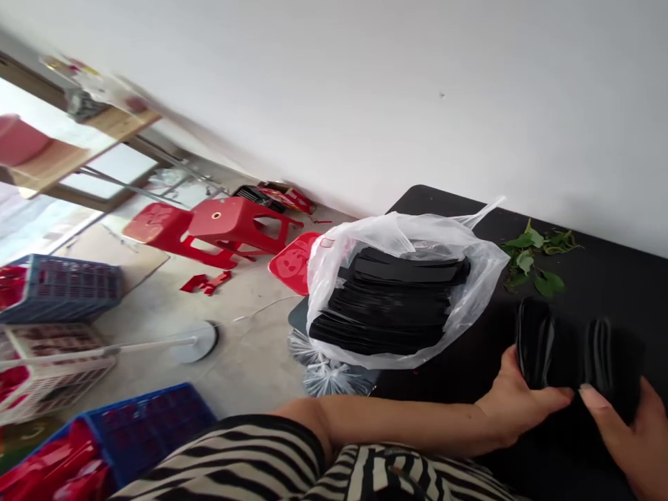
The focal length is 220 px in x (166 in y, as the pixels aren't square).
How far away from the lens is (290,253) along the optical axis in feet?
3.403

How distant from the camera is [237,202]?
127.3 centimetres

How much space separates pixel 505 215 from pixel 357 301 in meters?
0.449

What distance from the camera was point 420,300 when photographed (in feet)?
1.367

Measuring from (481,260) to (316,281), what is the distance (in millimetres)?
344

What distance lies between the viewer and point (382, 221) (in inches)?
15.97

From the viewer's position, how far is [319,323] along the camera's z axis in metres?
0.437

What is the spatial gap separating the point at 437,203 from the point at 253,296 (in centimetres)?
146.5

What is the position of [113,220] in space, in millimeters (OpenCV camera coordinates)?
(-1939, -371, 2590)

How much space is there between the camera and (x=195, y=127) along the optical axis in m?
1.399

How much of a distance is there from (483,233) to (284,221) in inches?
49.87

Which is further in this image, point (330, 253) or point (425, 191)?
point (425, 191)

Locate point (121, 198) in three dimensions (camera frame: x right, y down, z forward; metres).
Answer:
(-1.705, -0.576, 2.346)

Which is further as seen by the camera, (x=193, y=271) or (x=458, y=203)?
(x=193, y=271)

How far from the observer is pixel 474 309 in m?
0.363

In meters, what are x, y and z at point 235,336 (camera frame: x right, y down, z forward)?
(-0.583, 0.703, 1.558)

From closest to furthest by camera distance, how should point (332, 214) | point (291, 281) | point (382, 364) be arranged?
1. point (382, 364)
2. point (291, 281)
3. point (332, 214)

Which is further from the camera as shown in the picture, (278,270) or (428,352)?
(278,270)

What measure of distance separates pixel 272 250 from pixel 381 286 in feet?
3.554

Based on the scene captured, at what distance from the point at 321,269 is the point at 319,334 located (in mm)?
160

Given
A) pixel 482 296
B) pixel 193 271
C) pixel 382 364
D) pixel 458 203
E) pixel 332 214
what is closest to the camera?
pixel 482 296

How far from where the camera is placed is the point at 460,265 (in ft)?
1.403

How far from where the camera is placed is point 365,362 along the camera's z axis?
403 mm
